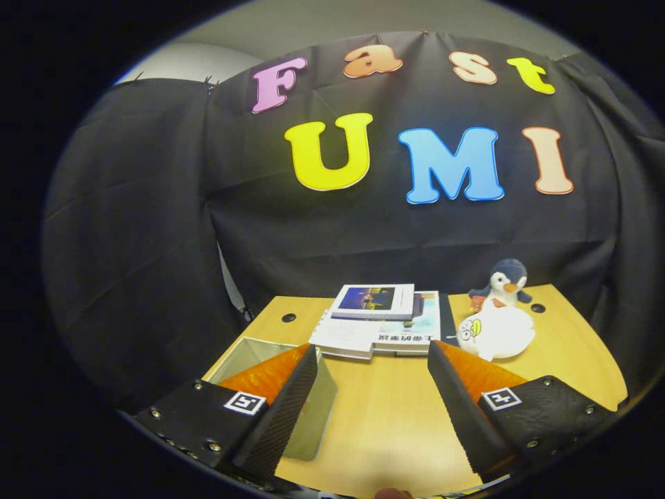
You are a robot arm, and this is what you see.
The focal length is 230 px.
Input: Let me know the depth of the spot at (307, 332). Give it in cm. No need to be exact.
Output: approx. 69 cm
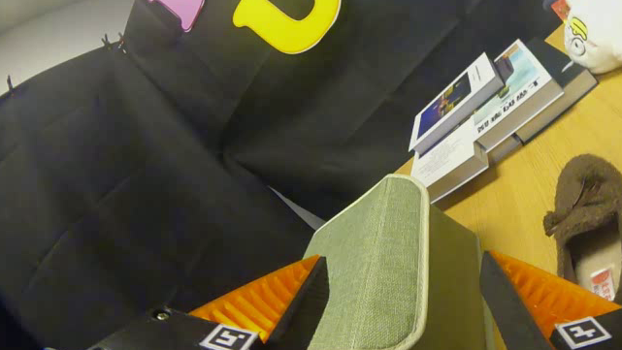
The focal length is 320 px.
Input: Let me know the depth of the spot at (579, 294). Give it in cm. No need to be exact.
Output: approx. 8 cm
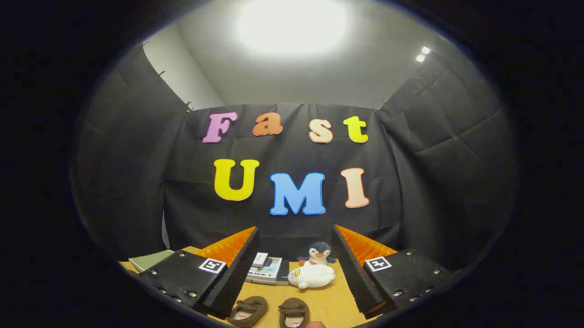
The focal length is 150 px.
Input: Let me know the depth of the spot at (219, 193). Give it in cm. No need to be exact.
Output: approx. 92 cm
